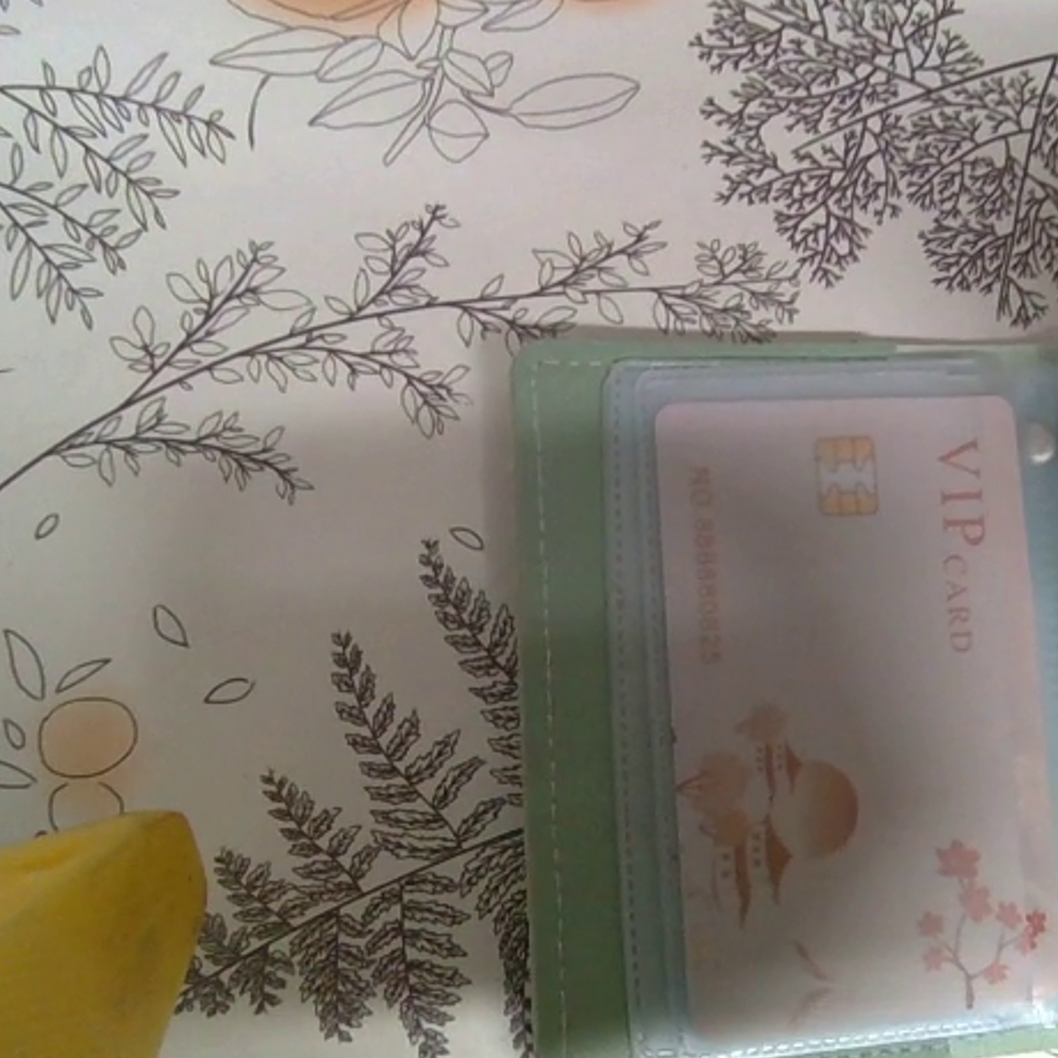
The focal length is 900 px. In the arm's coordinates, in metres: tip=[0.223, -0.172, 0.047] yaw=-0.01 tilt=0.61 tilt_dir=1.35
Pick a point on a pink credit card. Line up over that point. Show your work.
Pink credit card: at (849, 681)
Going straight down, the gripper lands at: (615, 804)
Gap right in the image ≈ 0.033 m
Gap up in the image ≈ 0.015 m
Image right, in the arm's axes = (cos(yaw), sin(yaw)) = (cos(-0.01), sin(-0.01)) = (1.000, -0.010)
Image up, in the arm's axes = (-sin(yaw), cos(yaw)) = (0.010, 1.000)
Move = gap right × image right + gap up × image up = 0.033 × (1.000, -0.010) + 0.015 × (0.010, 1.000) = (0.033, 0.015) m
Target = tip + move = (0.223, -0.172) + (0.033, 0.015) = (0.256, -0.157) m
Distance to move = √(0.033² + 0.015²) = 0.036 m
Lined up already (within 0.02 m)? 0.036 ≥ 0.02, so no
